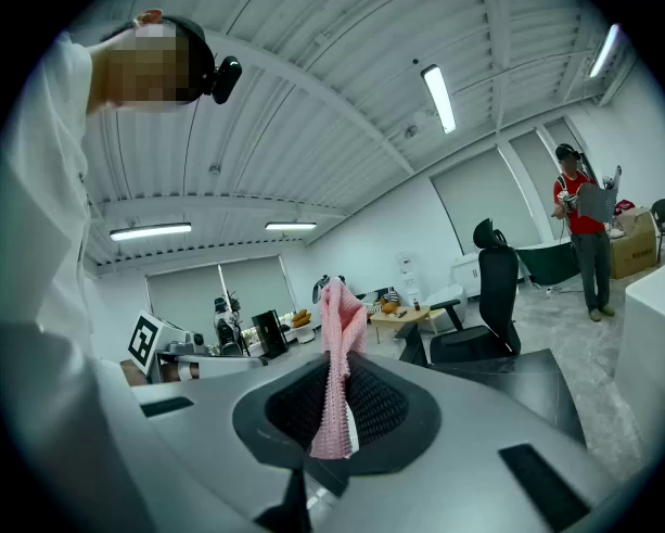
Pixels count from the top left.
**Question:** How far away from the viewer does pixel 350,147 sit?
**Answer:** 2.09 m.

**Question:** Could you estimate how far the cloth at 341,350 is from the camera?
**Answer:** 0.10 m.

**Question:** Please tell me the depth of pixel 252,143 as seen from the camera.
**Answer:** 1.53 m.

**Question:** Is the distance from the camera to pixel 420,318 smaller than the distance from the camera to pixel 225,233? Yes or no?
**Answer:** Yes.

**Question:** Please report the distance between the lens and pixel 251,317.
**Answer:** 3.69 m.

**Question:** Compared with pixel 361,263, is pixel 299,138 farther from the camera? Yes or no?
**Answer:** No.

